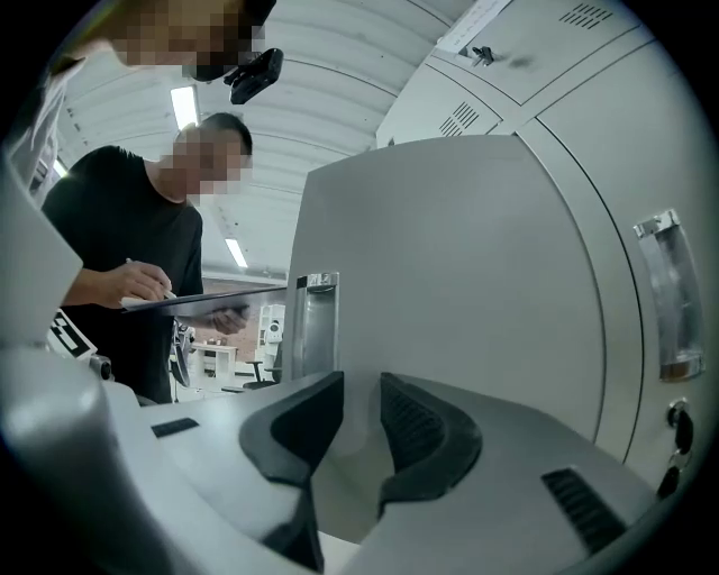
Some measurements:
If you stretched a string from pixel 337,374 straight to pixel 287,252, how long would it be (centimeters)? My estimate is 385.1cm.
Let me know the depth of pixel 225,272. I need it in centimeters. I'd say 374.4cm.
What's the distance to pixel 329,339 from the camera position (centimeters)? Somewhere near 12.1cm.
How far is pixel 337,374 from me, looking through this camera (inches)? I'd estimate 4.2in.
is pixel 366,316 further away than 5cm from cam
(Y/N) Y
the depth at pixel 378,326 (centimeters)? I'd say 11.6cm.
